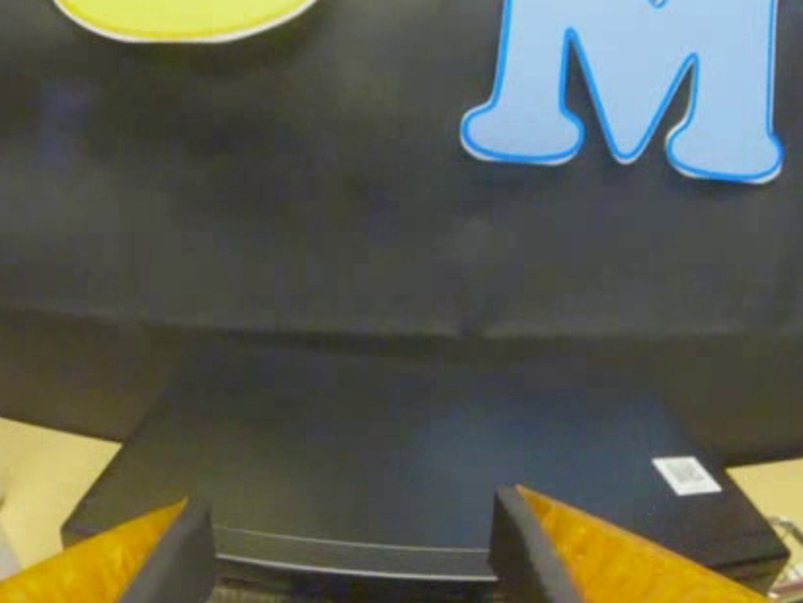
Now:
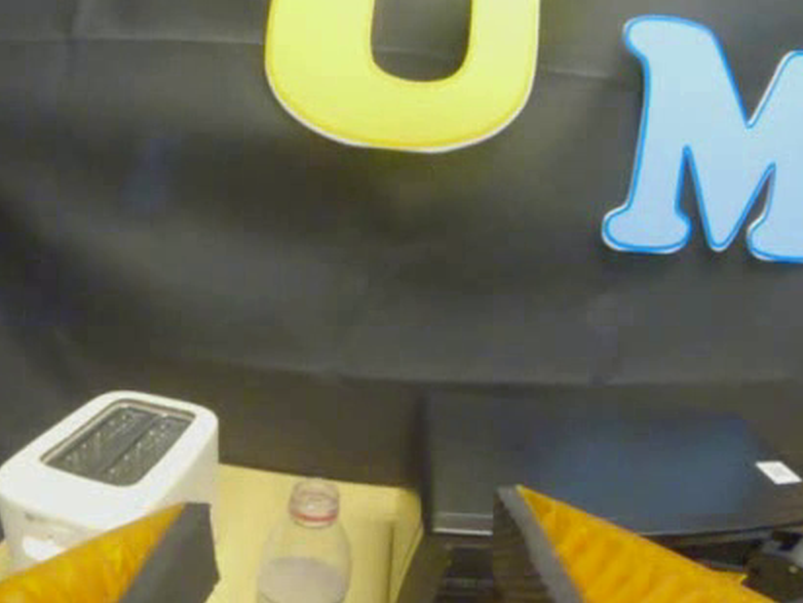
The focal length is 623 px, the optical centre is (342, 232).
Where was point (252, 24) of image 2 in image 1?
out of view
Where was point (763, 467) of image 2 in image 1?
[666, 463]
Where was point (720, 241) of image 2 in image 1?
[627, 150]
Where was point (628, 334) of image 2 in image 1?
[504, 274]
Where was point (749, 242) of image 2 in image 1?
[668, 153]
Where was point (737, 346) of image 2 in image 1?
[659, 290]
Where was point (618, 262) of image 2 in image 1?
[490, 178]
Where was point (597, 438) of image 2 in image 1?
[413, 410]
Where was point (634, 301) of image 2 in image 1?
[514, 229]
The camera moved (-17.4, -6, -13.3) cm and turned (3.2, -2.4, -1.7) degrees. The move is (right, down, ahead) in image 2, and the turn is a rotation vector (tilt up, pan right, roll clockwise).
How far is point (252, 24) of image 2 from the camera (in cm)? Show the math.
Match in image 1: out of view, so can't triangulate
Depth by eye ~ 67.7 cm
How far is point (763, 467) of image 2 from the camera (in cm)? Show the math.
Match in image 1: (666, 463)
Lens distortion: too large to triangulate
Depth by eye ~ 42.2 cm
